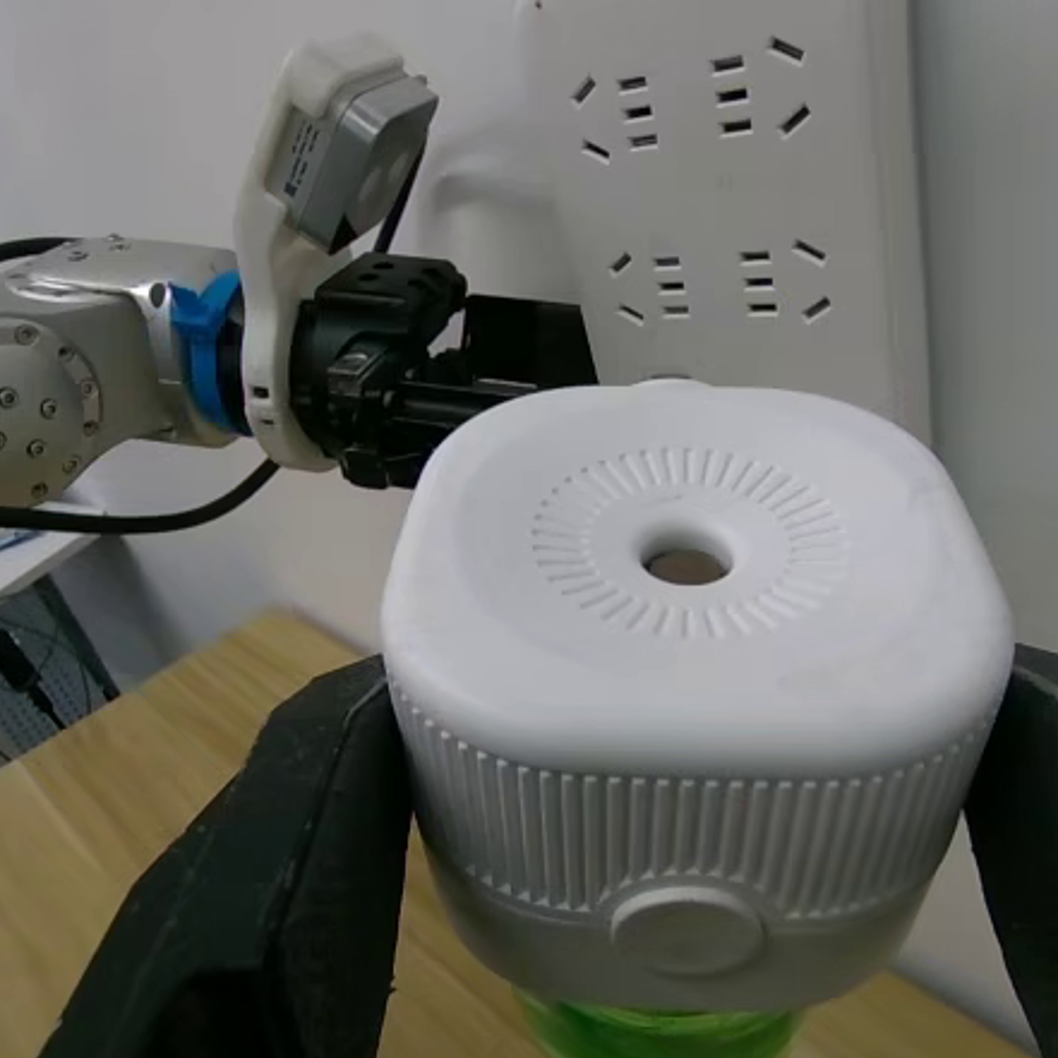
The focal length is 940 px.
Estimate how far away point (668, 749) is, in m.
0.069
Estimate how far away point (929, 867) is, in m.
0.081
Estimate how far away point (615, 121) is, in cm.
20.4
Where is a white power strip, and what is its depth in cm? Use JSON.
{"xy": [730, 137], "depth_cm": 19.4}
